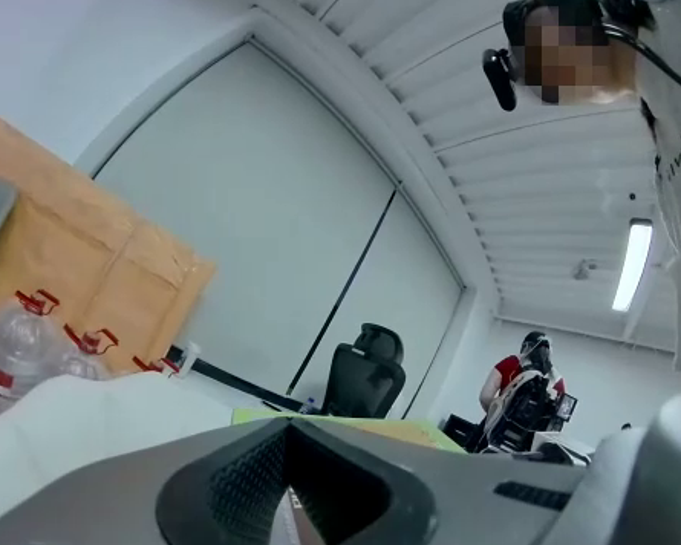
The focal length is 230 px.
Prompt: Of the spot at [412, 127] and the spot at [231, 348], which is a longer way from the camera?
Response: the spot at [412, 127]

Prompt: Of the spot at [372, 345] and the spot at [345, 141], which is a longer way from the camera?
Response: the spot at [345, 141]

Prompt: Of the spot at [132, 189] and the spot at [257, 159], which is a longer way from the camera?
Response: the spot at [257, 159]

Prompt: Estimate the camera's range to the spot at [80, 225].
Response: ~0.57 metres

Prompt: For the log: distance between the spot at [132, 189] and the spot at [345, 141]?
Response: ~1.53 metres

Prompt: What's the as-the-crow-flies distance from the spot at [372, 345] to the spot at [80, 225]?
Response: ~1.42 metres

